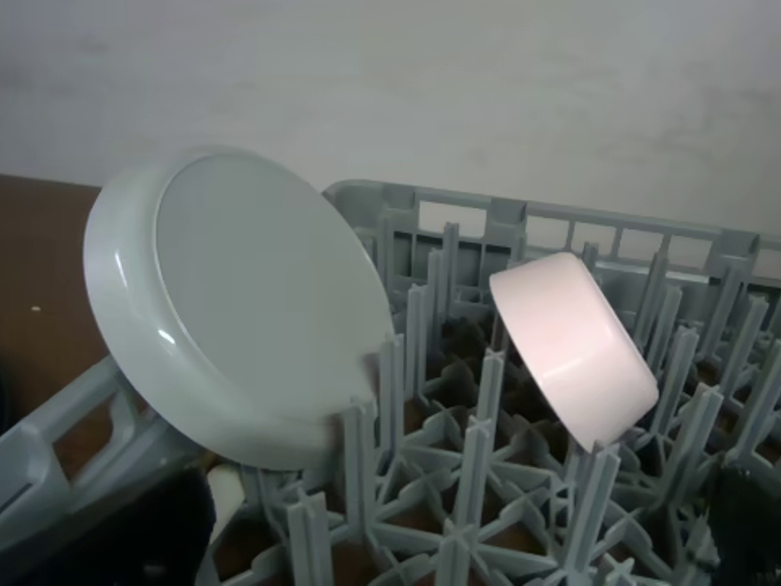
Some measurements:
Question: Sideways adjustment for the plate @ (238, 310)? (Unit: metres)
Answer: 0.101 left

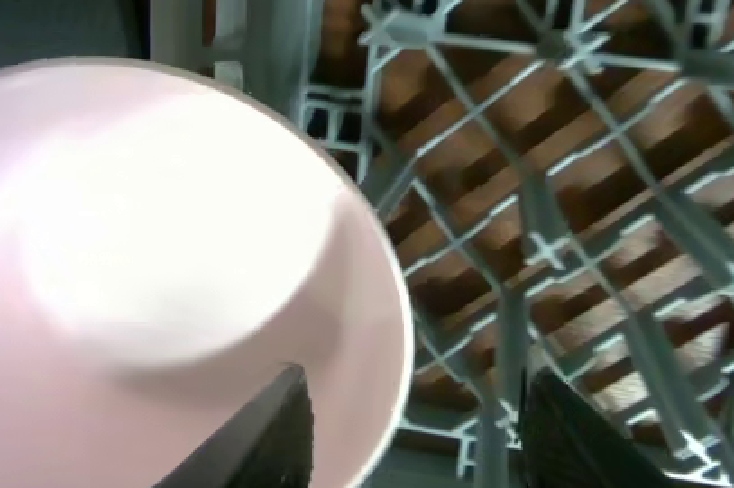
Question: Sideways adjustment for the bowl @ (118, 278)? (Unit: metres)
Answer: 0.075 left

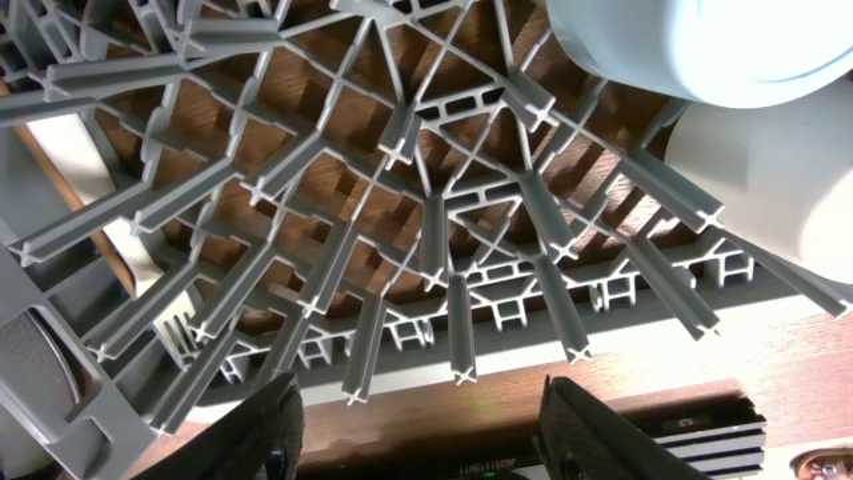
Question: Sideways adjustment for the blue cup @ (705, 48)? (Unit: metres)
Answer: 0.067 right

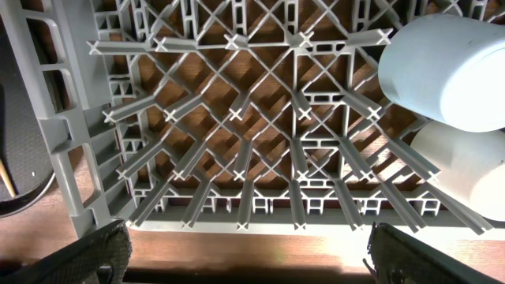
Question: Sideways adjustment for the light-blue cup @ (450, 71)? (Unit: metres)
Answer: 0.116 right

